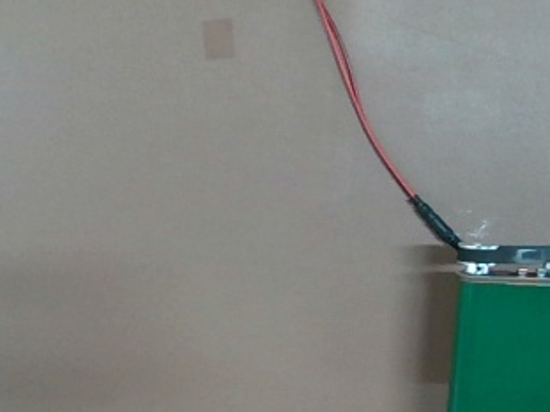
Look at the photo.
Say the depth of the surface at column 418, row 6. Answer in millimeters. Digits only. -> 562
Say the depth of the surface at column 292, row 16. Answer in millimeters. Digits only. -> 560
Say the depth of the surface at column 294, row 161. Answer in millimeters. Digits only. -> 569
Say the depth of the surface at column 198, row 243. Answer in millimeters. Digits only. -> 571
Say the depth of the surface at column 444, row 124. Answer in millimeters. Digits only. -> 569
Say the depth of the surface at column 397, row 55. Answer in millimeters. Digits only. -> 564
